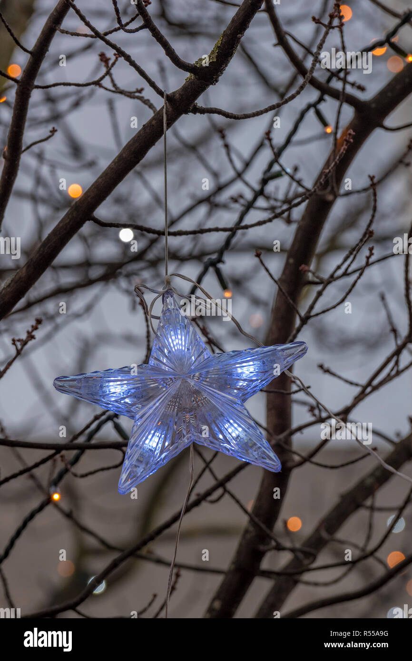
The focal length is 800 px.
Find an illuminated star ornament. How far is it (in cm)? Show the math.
Position in the image: (186, 396)
Endpoints: (59, 391), (303, 355)
Apparent size = √((303 - 59)² + (391 - 355)²) = 247 px
Physical size ≈ 20.8 cm
Distance = focal length · physical size / apparent size = 800 · 20.8 / 247 = 67.4 cm
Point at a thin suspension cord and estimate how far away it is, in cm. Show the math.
Position in the image: (166, 186)
Endpoints: (164, 91), (166, 275)
Apparent size = √((166 - 164)² + (275 - 91)²) = 184 px
Physical size ≈ 16.6 cm
Distance = focal length · physical size / apparent size = 800 · 16.6 / 184 = 72.2 cm
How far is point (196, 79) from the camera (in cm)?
70.7
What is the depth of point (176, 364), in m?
0.674
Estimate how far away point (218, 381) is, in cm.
66.9
